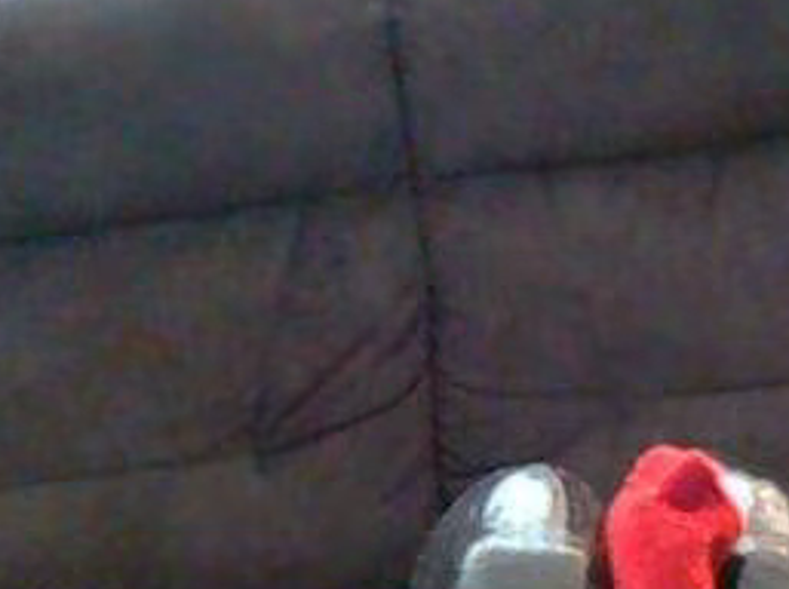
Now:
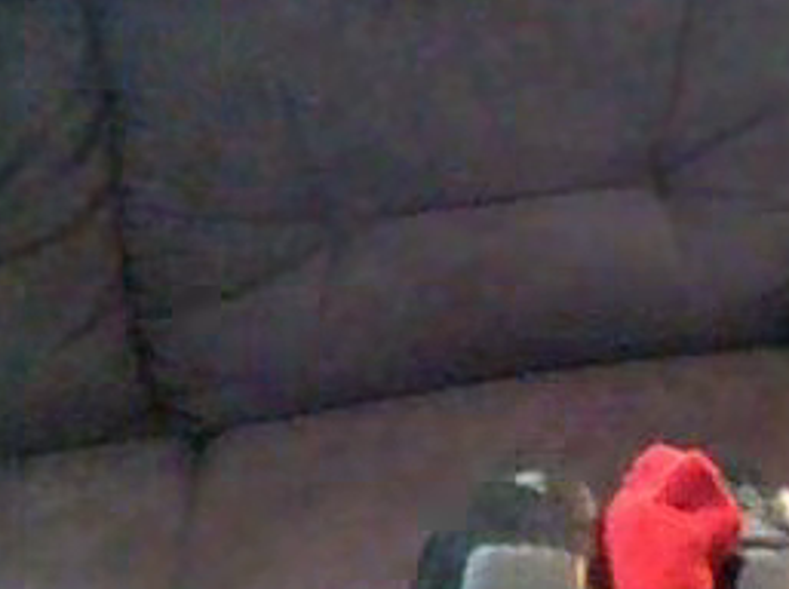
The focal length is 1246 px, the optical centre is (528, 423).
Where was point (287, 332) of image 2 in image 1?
hidden
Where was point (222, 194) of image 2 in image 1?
[524, 375]
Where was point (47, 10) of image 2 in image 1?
[387, 221]
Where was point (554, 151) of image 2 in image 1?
out of view
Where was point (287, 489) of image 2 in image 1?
out of view
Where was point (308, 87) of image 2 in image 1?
[602, 283]
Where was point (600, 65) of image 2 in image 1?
out of view
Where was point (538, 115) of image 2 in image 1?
out of view
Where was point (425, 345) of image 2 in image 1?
hidden
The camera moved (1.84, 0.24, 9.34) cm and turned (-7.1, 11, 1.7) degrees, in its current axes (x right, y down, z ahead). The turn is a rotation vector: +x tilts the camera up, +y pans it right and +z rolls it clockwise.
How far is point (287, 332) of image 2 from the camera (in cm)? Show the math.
Match in image 1: hidden, so can't triangulate
Depth ≈ 85.6 cm
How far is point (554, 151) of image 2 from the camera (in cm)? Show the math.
Match in image 1: out of view, so can't triangulate
Depth ≈ 85.6 cm
